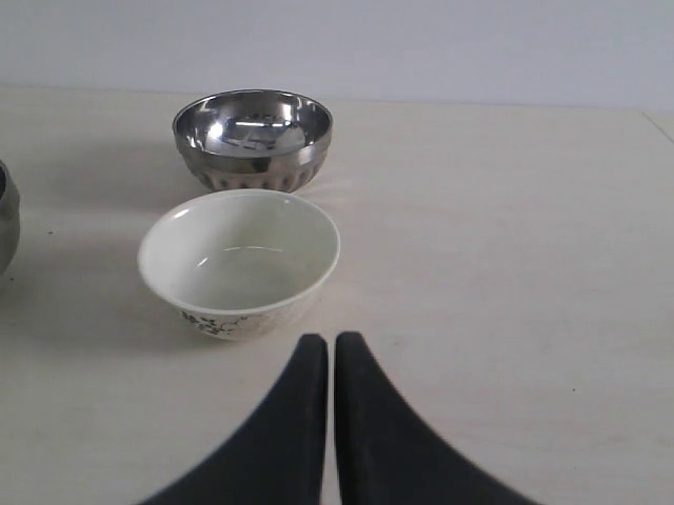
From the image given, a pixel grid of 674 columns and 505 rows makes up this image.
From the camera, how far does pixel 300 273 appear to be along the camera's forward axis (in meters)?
0.38

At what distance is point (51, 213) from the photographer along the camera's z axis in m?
0.45

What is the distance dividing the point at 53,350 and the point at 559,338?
13.01 inches

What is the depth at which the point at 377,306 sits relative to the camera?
1.217 feet

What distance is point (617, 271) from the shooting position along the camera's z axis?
41.0cm

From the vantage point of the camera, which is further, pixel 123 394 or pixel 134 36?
pixel 134 36

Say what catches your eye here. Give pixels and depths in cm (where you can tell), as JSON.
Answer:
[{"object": "dimpled steel bowl", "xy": [253, 136], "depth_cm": 49.1}, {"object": "smooth steel bowl", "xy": [5, 216]}, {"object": "white bowl", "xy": [239, 261], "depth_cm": 39.2}]

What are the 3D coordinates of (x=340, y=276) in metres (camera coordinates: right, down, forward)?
(0.004, 0.035, 0.395)

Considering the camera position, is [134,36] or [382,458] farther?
[134,36]

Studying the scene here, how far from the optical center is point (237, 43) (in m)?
0.63

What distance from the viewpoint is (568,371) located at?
0.33m

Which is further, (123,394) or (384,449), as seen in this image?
(123,394)

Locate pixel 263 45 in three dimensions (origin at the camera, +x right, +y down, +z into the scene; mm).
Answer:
(-87, -224, 632)

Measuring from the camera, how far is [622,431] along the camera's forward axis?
298 mm

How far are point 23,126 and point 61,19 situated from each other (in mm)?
144

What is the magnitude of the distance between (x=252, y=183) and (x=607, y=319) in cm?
28.0

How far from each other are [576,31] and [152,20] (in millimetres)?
497

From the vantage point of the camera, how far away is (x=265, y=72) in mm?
651
